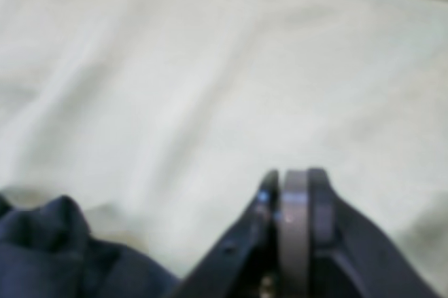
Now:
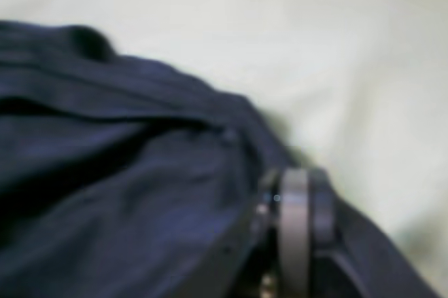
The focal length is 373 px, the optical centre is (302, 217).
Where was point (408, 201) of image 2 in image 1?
[149, 164]
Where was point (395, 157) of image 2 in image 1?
[138, 129]
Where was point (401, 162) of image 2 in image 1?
[143, 133]
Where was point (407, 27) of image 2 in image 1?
[146, 21]
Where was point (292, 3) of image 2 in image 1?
[51, 10]
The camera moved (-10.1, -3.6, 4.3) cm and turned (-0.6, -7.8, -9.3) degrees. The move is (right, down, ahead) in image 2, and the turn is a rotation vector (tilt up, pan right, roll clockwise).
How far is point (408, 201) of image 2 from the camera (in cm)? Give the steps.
Same point in image 1: (149, 164)
Lens distortion: small
Corrected for the turn = (149, 164) rotated by (0.6, 7.8, 9.3) degrees = (215, 143)
Disparity in x = 215 - 408 = -193 px
Pixels from centre = 215 - 302 = -87 px
Depth = (focal length * move right - pixels from centre * move ahead) / disparity = (373 * (-10.1) - (-87) * 4.3) / (-193) = (-3767.3 - (-374.1)) / (-193) = -3393.2 / (-193) = 17.6 cm
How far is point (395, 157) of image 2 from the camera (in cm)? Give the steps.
Same point in image 1: (138, 129)
Lens distortion: small
Corrected for the turn = (138, 129) rotated by (0.6, 7.8, 9.3) degrees = (211, 109)
Disparity in x = 211 - 395 = -184 px
Pixels from centre = 211 - 302 = -91 px
Depth = (focal length * move right - pixels from centre * move ahead) / disparity = (373 * (-10.1) - (-91) * 4.3) / (-184) = (-3767.3 - (-391.3)) / (-184) = -3376 / (-184) = 18.3 cm
